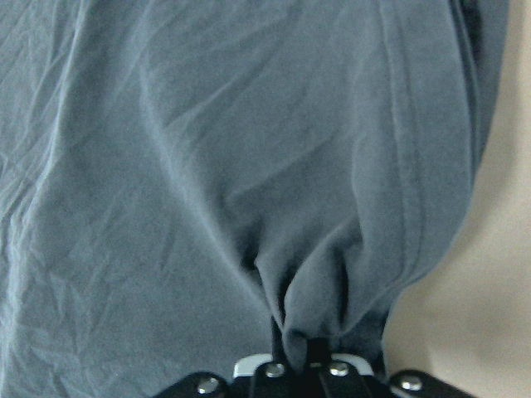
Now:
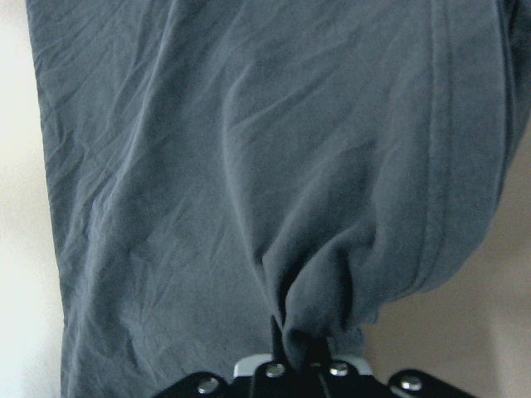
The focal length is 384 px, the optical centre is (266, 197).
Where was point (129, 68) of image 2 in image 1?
[44, 67]
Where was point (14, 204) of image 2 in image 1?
out of view
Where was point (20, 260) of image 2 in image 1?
out of view
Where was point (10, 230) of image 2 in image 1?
out of view
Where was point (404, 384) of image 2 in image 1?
on the gripper
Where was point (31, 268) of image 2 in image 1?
out of view
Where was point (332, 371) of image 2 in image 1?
on the gripper
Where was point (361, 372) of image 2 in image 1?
on the gripper
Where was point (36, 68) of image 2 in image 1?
out of view
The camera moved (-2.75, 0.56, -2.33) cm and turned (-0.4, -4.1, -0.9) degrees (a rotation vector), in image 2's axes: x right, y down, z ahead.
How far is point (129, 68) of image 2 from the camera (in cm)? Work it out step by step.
In image 1: (44, 67)
Lens distortion: small
Corrected for the turn = (44, 67) rotated by (0.4, 4.1, 0.9) degrees = (81, 66)
Shift in x = 81 - 129 = -48 px
Pixels from centre = 81 - 266 = -185 px
Depth = (focal length × move right - pixels from centre × move ahead) / shift = (384 × (-2.75) - (-185) × (-2.33)) / (-48) = (-1056 - 431.05) / (-48) = -1487.05 / (-48) = 31.0 cm
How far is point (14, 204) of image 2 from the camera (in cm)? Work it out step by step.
In image 1: out of view, so can't triangulate
Estimated depth ≈ 36.7 cm
